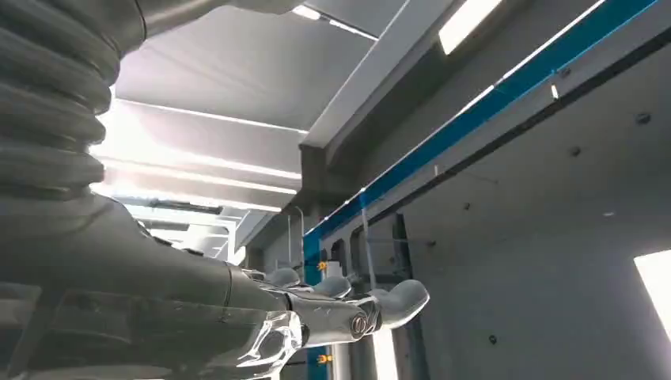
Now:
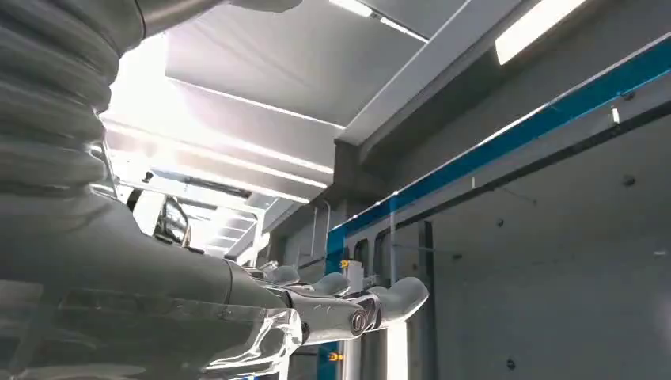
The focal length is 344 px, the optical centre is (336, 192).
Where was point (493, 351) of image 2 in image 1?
[475, 330]
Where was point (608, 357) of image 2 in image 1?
[577, 317]
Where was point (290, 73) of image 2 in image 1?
[246, 83]
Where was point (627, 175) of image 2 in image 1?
[573, 146]
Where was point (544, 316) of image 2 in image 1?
[517, 288]
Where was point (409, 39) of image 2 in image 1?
[359, 38]
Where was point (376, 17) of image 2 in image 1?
[325, 20]
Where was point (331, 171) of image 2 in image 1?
[299, 176]
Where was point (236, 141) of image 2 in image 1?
[199, 157]
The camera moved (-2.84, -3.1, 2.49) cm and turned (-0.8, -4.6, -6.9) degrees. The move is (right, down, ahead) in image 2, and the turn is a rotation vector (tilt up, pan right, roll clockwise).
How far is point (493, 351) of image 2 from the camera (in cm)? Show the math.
Match in image 1: (475, 330)
Lens distortion: small
Without the rotation = (475, 330) rotated by (0.8, 4.6, 6.9) degrees = (489, 347)
Disparity in x = 489 − 493 = -4 px, too small to triangulate
Depth by eye ≈ 296.1 cm
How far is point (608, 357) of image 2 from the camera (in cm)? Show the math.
Match in image 1: (577, 317)
Lens distortion: small
Without the rotation = (577, 317) rotated by (0.8, 4.6, 6.9) degrees = (601, 350)
Disparity in x = 601 − 608 = -7 px, too small to triangulate
Depth by eye ≈ 224.3 cm
